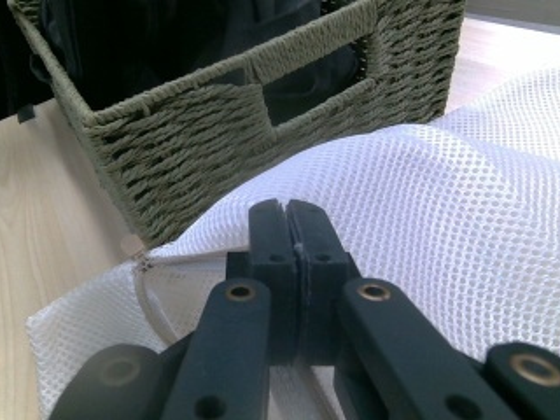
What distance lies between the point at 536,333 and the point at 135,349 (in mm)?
161

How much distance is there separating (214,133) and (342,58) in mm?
108

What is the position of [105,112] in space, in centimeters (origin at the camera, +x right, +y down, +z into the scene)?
(-7.7, -4.3, 16.3)

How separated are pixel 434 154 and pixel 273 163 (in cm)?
9.6

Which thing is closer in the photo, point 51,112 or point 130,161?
point 130,161

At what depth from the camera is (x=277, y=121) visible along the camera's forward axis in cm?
24.1

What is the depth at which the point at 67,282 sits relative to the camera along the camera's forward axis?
0.252 metres

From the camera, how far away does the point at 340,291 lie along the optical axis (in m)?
0.076

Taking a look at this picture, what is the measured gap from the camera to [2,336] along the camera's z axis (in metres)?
0.229

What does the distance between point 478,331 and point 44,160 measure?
0.400m

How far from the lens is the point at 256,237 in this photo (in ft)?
0.303

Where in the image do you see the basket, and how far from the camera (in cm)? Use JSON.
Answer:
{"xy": [230, 132], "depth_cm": 20.6}

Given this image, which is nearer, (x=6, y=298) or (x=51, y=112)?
(x=6, y=298)

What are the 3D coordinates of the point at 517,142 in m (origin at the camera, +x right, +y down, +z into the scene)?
(0.153, -0.044, 0.258)

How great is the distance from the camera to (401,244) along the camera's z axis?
16.5 centimetres

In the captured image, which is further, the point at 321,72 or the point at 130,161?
the point at 321,72

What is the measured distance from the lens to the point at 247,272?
89mm

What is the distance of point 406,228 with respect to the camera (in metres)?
0.168

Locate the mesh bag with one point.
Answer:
(492, 228)
